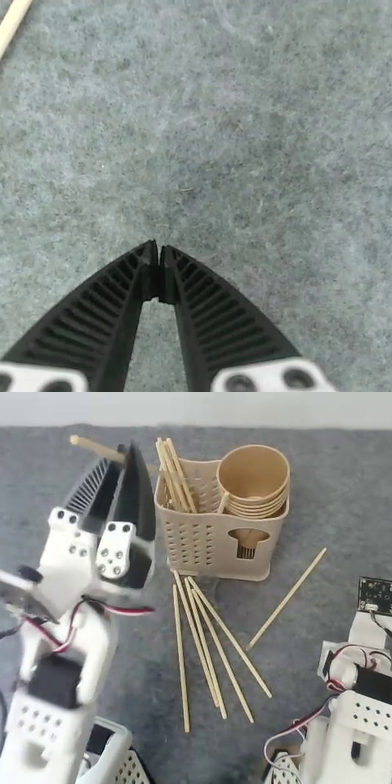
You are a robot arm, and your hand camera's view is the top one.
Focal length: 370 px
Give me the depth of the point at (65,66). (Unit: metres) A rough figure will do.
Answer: That's 0.15 m.
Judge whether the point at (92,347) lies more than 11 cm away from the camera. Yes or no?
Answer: No
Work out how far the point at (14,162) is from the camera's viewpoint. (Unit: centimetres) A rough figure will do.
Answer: About 15 cm.
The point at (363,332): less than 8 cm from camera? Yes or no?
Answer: No
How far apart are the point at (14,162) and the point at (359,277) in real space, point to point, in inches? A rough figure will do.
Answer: It comes to 6 in.
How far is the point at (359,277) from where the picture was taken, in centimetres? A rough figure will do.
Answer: About 16 cm.
